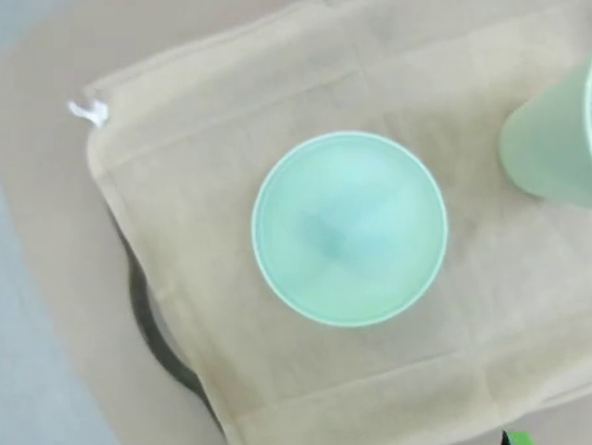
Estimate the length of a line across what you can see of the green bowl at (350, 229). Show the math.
Actual size ≈ 11.8 cm
Edge pixels: (349, 132), (349, 326)
Apparent size = 326 - 132 = 194 px
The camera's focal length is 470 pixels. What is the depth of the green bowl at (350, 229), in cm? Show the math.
Distance = focal length * actual size / apparent size = 470 * 11.8 / 194 = 28.6 cm
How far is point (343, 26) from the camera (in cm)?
28.1
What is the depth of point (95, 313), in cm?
32.3
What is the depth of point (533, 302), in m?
0.312
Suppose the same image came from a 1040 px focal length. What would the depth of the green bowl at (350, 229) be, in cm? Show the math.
Distance = focal length * actual size / apparent size = 1040 * 11.8 / 194 = 63.3 cm
